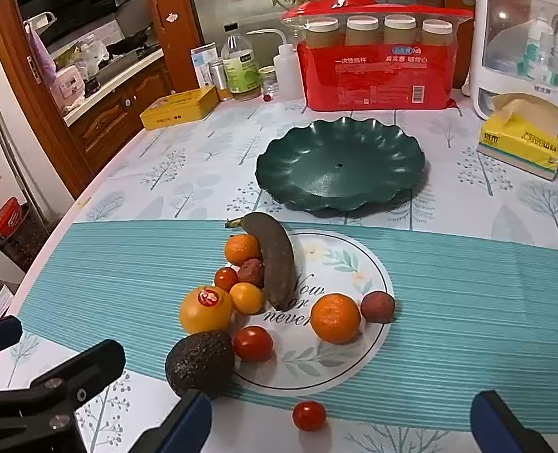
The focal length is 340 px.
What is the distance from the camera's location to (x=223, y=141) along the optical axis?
644mm

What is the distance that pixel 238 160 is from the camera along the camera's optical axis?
57.6 cm

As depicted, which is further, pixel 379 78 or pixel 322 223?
pixel 379 78

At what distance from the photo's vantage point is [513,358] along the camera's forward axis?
24.0cm

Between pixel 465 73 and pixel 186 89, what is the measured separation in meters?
0.728

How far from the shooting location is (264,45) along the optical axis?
705 mm

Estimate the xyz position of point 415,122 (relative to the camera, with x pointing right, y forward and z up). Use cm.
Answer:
(23.8, 57.1, 20.2)

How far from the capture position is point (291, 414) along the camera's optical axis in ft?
0.848

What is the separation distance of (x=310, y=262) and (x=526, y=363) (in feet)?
0.826

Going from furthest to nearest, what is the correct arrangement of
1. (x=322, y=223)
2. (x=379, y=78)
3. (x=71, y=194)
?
(x=71, y=194) → (x=379, y=78) → (x=322, y=223)

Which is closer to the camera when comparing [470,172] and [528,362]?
[528,362]

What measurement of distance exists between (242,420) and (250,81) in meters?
0.711

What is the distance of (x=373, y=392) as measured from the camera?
0.256m

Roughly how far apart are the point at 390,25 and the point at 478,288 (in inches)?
18.31

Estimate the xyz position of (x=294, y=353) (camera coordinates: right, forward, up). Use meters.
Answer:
(0.012, 0.301, -0.118)

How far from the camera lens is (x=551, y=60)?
1.363 feet

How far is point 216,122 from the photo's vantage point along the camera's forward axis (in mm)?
726

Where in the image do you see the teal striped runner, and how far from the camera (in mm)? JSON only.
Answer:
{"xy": [534, 314], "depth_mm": 264}
